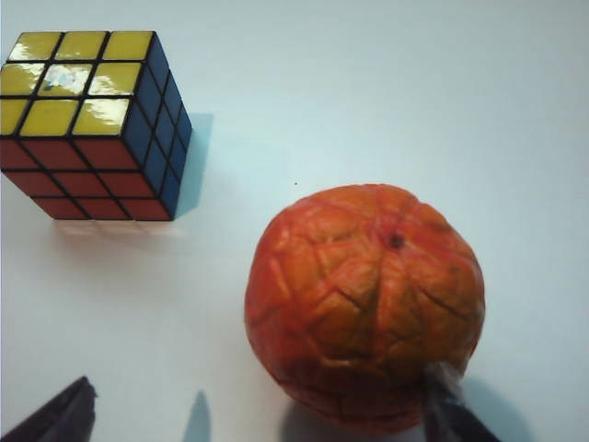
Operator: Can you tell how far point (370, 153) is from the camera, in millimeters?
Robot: 208 millimeters.
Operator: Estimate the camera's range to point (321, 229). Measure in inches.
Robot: 4.1 inches.
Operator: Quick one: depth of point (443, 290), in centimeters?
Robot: 9.7 centimeters.
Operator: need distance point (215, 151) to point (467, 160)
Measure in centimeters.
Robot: 12.5 centimeters.
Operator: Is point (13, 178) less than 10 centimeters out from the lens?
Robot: Nope.
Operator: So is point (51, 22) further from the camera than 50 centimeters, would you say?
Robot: Nope.
